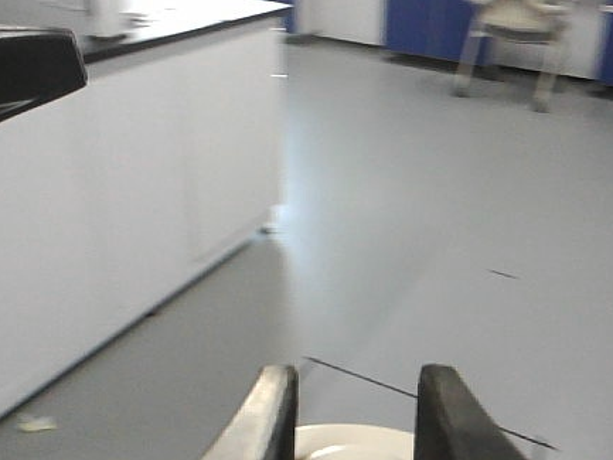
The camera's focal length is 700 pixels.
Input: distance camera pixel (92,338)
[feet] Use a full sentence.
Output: Pixel (92,338) sits 5.8 feet from the camera.
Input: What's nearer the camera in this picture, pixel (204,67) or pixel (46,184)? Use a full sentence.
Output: Between pixel (204,67) and pixel (46,184), the lens is nearest to pixel (46,184).
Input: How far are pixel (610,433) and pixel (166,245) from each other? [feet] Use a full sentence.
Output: The 3D distance between pixel (610,433) and pixel (166,245) comes to 4.0 feet.
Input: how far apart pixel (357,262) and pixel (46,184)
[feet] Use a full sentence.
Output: The vector from pixel (357,262) to pixel (46,184) has a length of 3.6 feet.
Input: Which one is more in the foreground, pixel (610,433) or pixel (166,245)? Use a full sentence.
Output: Of pixel (610,433) and pixel (166,245), the camera is closer to pixel (610,433).
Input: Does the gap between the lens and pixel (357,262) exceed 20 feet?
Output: no
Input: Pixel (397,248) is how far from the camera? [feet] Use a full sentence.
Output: In this image, the depth of pixel (397,248) is roughly 8.0 feet.
